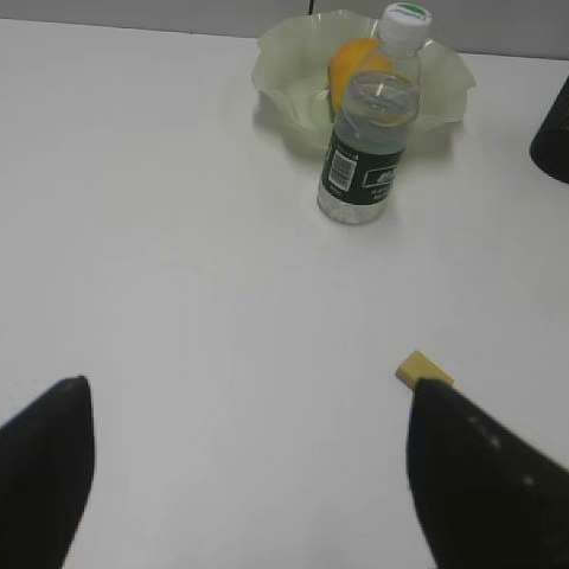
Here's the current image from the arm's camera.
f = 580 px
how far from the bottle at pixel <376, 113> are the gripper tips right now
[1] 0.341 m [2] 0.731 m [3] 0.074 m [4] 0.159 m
1
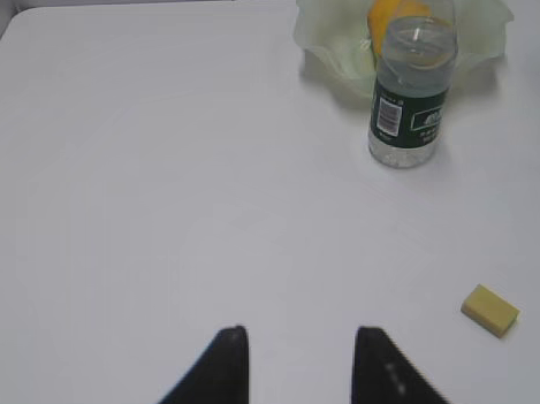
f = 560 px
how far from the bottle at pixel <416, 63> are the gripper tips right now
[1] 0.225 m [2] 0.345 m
2
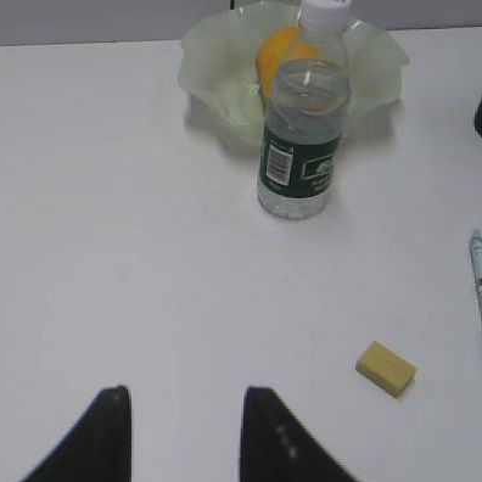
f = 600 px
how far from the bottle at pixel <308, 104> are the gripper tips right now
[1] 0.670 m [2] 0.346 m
2
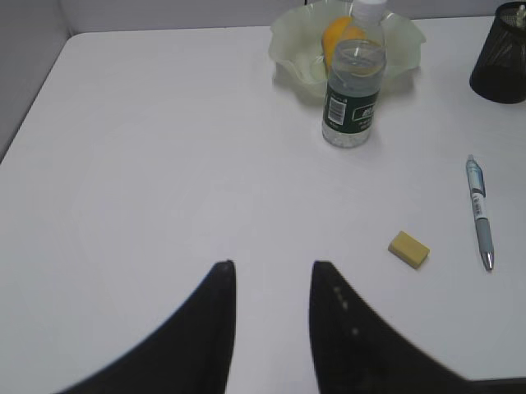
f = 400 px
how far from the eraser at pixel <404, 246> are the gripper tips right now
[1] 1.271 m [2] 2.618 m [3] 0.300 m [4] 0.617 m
3
